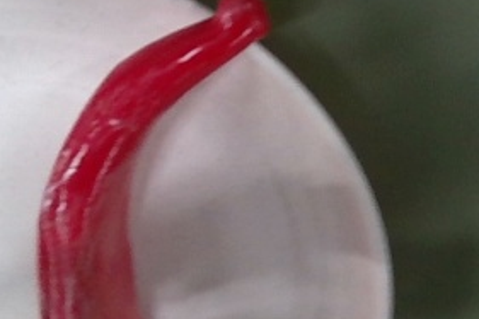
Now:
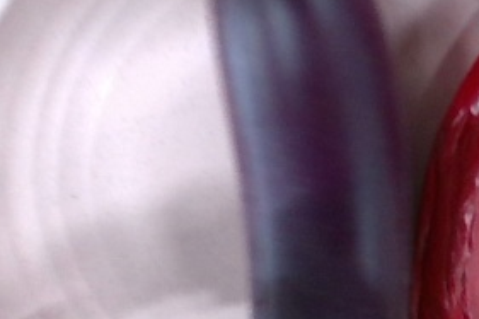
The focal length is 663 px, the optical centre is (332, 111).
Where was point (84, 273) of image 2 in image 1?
out of view
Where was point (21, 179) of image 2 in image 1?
out of view
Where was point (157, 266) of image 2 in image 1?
out of view
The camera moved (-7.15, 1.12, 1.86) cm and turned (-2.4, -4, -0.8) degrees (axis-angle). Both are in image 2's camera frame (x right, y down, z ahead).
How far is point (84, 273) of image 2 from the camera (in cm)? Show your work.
Same point in image 1: out of view, so can't triangulate
Depth by eye ≈ 18.6 cm
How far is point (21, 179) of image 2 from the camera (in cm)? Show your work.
Same point in image 1: out of view, so can't triangulate
Depth by eye ≈ 16.7 cm
